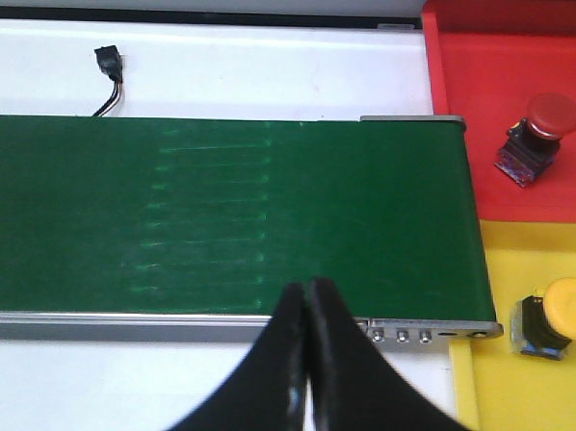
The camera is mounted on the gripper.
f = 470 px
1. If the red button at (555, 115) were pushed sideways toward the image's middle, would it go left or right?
left
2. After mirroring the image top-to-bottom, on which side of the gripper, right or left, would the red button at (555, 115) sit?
right
